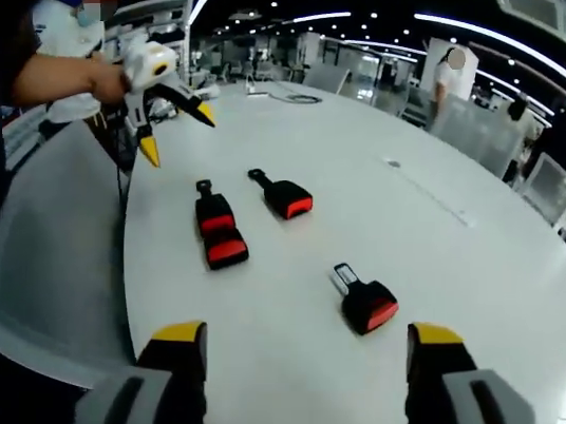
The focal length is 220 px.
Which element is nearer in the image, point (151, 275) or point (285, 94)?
point (151, 275)

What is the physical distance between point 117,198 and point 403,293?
0.53 m

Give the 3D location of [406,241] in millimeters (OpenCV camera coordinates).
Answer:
(190, 43, 306)

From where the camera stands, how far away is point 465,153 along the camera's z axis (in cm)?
73.1

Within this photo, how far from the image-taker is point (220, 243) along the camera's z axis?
0.825ft

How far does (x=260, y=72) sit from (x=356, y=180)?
5.30 metres

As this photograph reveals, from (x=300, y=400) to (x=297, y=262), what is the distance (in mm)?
165

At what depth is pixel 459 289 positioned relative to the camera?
232 mm

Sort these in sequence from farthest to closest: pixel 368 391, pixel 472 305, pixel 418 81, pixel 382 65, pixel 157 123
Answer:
pixel 382 65, pixel 418 81, pixel 157 123, pixel 472 305, pixel 368 391

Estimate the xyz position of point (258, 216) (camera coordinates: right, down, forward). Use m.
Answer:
(-0.037, 0.007, 0.335)

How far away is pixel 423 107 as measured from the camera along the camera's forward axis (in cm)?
231.7

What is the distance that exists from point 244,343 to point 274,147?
1.493 ft

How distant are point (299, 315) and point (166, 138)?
64.1 centimetres

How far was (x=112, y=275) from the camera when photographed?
24.2 centimetres

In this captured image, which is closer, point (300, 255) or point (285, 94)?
point (300, 255)

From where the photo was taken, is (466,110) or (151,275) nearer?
(151,275)

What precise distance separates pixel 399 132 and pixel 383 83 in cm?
505.4

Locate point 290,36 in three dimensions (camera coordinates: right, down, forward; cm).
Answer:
(11.5, -465.3, 452.5)

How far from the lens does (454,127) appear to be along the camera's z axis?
0.76 m

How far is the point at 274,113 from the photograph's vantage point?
2.643 ft

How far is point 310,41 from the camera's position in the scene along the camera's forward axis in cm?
462.6

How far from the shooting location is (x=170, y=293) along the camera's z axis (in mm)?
226

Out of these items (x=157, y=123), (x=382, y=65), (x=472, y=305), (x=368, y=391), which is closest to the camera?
(x=368, y=391)
